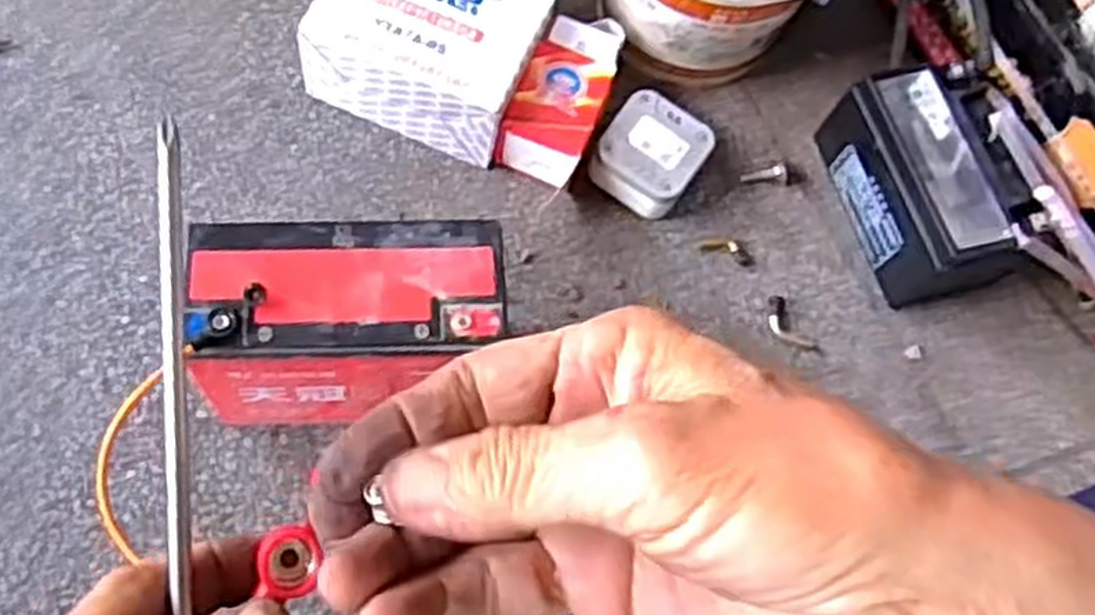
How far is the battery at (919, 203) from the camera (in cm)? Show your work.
Edges: (871, 76), (967, 291)
Physical size ~ 16.8 cm
Apparent size = sqrt((967 - 871)**2 + (291 - 76)**2) = 235 px
Focal length ~ 1000 px
Depth = focal length * physical size / apparent size = 1000 * 16.8 / 235 = 71.5 cm
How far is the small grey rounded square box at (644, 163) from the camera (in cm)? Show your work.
Edges: (681, 107), (616, 202)
Physical size ~ 8.6 cm
Apparent size = sqrt((681 - 616)**2 + (202 - 107)**2) = 115 px
Depth = focal length * physical size / apparent size = 1000 * 8.6 / 115 = 74.8 cm
